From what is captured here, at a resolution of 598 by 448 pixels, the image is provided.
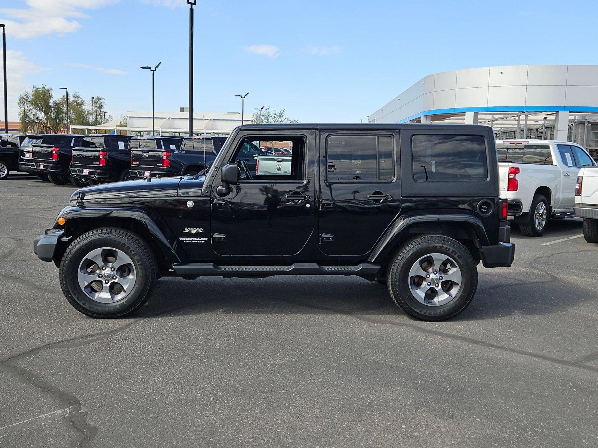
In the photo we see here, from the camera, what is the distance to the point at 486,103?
32.8 metres

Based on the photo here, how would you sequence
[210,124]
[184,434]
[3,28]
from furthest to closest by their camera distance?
[210,124] → [3,28] → [184,434]

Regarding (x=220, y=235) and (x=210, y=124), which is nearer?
(x=220, y=235)

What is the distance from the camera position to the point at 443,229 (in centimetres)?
534

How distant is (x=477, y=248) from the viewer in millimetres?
5332

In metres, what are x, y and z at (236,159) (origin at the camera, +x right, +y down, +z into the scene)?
(-0.62, -0.63, 5.27)

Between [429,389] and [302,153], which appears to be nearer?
[429,389]

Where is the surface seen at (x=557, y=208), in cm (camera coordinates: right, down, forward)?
(522, -31, 1091)

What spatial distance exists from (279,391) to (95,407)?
1.15 m

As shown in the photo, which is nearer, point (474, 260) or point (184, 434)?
point (184, 434)

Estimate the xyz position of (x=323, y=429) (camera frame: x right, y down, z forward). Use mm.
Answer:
(140, 1178, 3092)

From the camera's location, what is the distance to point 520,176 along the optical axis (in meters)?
10.1

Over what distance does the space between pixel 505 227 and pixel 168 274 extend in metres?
3.38

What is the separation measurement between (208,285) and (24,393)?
3.01 meters

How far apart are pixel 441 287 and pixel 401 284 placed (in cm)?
41

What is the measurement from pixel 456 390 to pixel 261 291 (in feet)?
9.73

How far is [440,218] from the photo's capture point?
201 inches

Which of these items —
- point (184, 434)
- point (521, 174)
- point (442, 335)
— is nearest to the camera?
point (184, 434)

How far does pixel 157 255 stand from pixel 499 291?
3.90 m

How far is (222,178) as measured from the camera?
495cm

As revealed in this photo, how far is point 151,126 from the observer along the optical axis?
6981 cm

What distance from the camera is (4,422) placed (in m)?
3.11

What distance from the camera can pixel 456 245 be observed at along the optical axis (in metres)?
5.10
